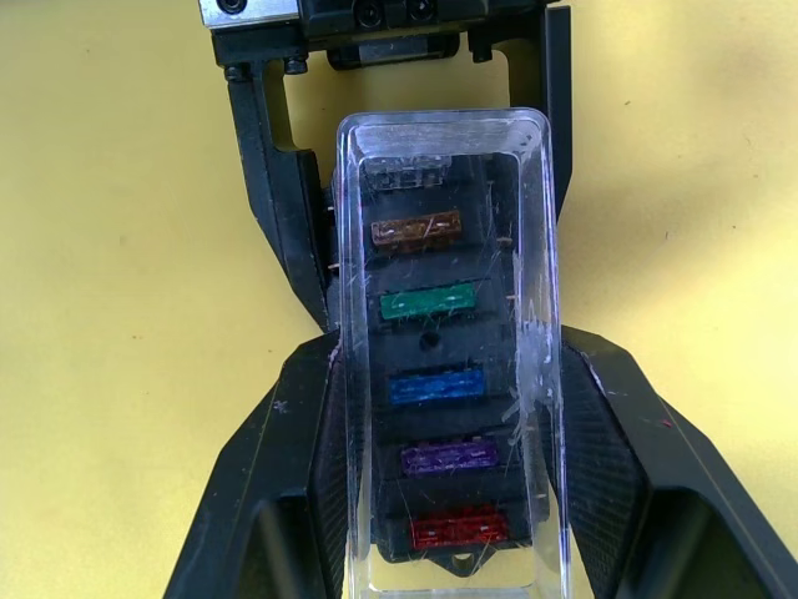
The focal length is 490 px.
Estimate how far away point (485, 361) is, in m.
0.096
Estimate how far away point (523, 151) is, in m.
0.095
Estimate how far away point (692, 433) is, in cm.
6.3
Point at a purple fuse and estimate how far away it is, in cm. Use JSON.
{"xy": [439, 458], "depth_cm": 9.3}
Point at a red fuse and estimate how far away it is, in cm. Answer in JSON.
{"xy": [480, 524], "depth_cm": 9.2}
